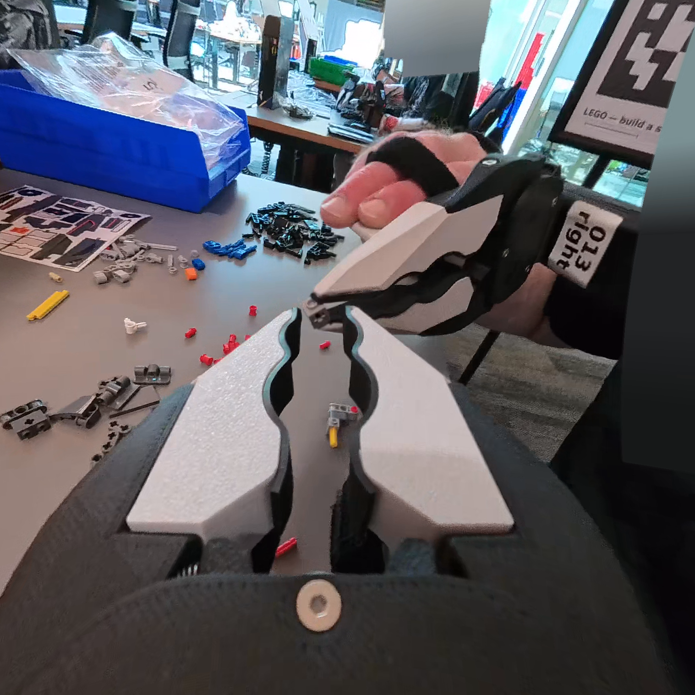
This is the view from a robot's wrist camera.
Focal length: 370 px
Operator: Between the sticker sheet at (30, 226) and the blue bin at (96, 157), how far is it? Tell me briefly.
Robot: Around 133 millimeters, point to point.
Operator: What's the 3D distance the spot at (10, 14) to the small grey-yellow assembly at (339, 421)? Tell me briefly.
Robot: Around 672 millimeters.
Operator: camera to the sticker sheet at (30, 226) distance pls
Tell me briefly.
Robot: Somewhere near 375 millimeters.
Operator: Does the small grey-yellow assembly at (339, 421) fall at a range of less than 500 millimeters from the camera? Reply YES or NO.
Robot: YES.
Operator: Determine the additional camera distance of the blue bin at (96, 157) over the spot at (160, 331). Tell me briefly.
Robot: Roughly 141 millimeters farther from the camera.
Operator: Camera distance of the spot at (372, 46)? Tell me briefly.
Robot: 4082 millimeters or so.
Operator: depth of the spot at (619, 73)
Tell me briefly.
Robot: 732 millimeters, roughly.
